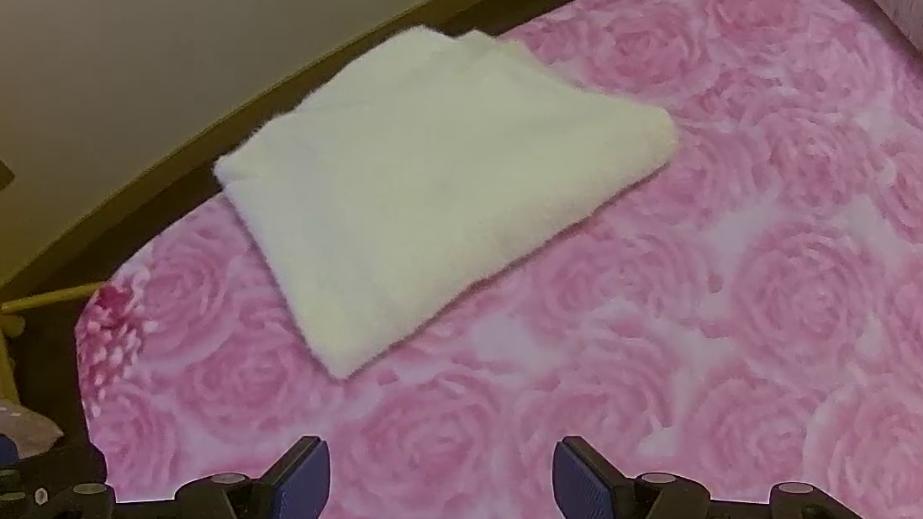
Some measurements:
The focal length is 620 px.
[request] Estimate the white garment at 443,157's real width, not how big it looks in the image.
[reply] 11.6 inches
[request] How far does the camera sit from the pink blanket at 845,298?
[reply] 15.2 inches
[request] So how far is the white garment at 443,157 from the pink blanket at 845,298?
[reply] 13.2 inches
